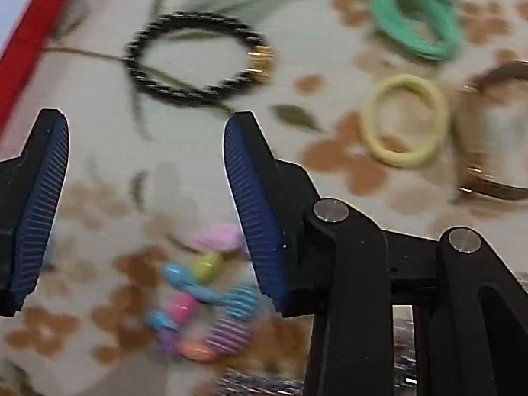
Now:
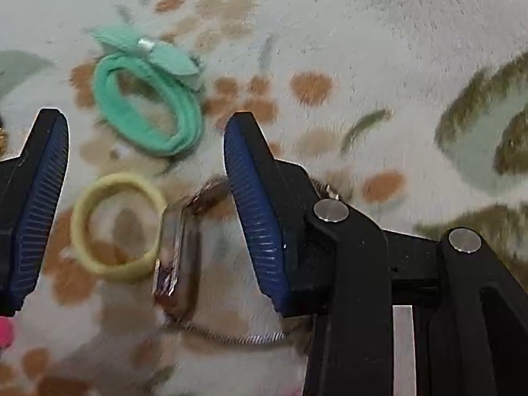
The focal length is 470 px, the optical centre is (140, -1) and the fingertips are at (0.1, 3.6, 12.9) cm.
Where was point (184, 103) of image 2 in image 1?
[448, 17]
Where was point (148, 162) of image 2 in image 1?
[417, 67]
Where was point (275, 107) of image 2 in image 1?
[507, 23]
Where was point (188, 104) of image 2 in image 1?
[451, 18]
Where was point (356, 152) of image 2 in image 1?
out of view
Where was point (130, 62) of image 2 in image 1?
out of view
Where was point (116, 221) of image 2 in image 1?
[400, 116]
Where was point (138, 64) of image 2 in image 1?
out of view
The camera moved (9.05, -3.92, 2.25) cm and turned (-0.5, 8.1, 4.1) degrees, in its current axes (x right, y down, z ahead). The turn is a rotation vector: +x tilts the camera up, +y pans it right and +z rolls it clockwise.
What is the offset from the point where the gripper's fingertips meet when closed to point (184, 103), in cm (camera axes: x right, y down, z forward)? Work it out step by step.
In image 1: (448, 17)
Lens distortion: too large to triangulate
Depth ≈ 16.3 cm
Right of the camera = (x - centre x) · depth / focal length = (184 - 140) · 16.3 / 470 = 1.5 cm
Down from the camera = (y - centre y) · depth / focal length = (103 - (-1)) · 16.3 / 470 = 3.6 cm
Offset = (right, down, depth) - fingertips = (1.5, 3.6, 16.3) - (0.1, 3.6, 12.9) = (1.4, 0.0, 3.4) cm
If I closed now, would that point be between the fingertips? no
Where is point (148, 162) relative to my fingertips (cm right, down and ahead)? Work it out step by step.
In image 1: (417, 67)
Lens distortion: too large to triangulate
Depth ≈ 16.3 cm
Right of the camera ≈ 0.3 cm
Down from the camera ≈ 5.9 cm
Offset = (right, down, depth) - fingertips = (0.3, 5.9, 16.3) - (0.1, 3.6, 12.9) = (0.2, 2.3, 3.4) cm
If I closed now, would that point be between the fingertips? no
